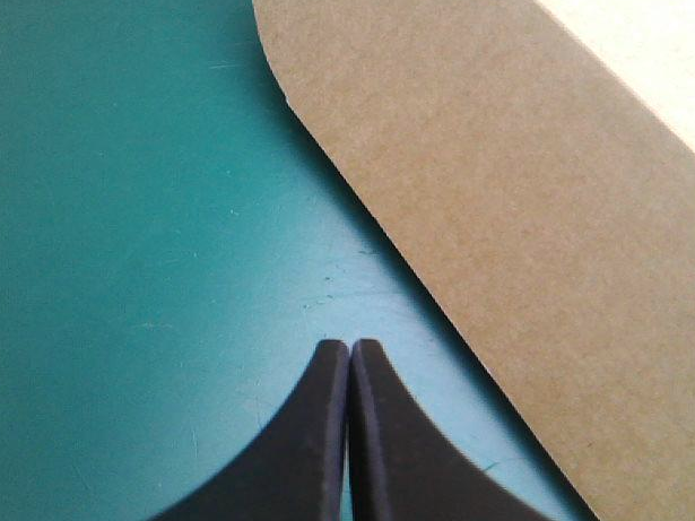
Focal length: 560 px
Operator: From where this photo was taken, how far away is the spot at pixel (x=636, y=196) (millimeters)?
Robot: 180 millimeters
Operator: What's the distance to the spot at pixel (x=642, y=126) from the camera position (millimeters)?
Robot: 177 millimeters
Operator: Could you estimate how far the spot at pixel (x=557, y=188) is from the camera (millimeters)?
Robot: 194 millimeters
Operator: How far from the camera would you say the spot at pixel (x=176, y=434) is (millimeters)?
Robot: 215 millimeters
